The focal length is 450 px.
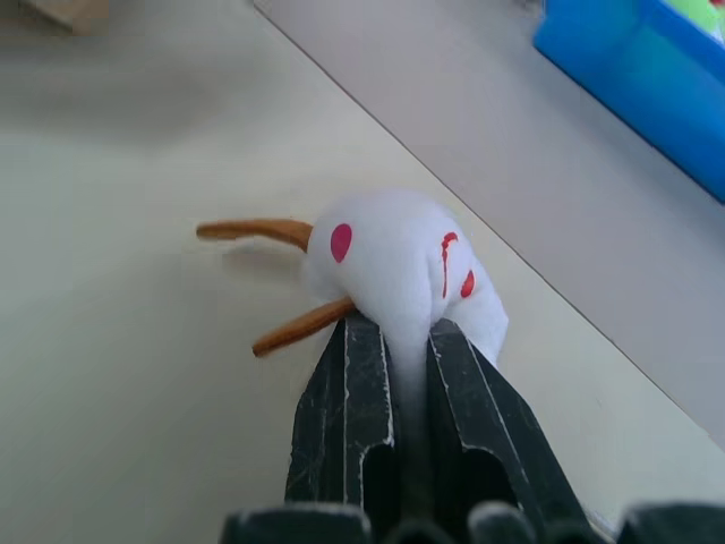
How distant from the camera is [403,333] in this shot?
0.077 metres

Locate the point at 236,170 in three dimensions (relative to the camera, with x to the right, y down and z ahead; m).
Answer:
(-0.040, -0.034, 0.146)

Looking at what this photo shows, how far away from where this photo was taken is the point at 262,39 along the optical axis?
19.3cm

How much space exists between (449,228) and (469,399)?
3.8 centimetres

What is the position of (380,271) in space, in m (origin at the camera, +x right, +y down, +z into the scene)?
(0.004, 0.000, 0.082)

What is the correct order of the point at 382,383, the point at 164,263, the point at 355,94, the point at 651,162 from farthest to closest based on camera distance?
the point at 651,162 → the point at 355,94 → the point at 164,263 → the point at 382,383

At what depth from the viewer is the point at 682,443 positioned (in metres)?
0.161

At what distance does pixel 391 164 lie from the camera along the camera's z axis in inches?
7.21

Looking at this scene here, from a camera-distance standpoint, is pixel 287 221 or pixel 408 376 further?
pixel 287 221

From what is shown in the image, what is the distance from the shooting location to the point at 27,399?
9.6 centimetres

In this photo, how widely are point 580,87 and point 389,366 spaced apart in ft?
0.967

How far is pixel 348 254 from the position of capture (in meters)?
0.087

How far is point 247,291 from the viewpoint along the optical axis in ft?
0.397

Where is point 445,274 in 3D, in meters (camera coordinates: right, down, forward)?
(0.017, 0.000, 0.086)

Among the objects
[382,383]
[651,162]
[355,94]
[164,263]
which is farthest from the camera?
[651,162]

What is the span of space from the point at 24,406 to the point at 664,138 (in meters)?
0.337

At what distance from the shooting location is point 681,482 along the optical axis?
15.0cm

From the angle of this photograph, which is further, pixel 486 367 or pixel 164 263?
pixel 164 263

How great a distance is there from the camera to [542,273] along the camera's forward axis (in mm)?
183

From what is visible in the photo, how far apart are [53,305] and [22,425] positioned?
0.028 m

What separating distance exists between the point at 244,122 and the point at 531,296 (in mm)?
126

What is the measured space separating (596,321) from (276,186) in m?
0.136
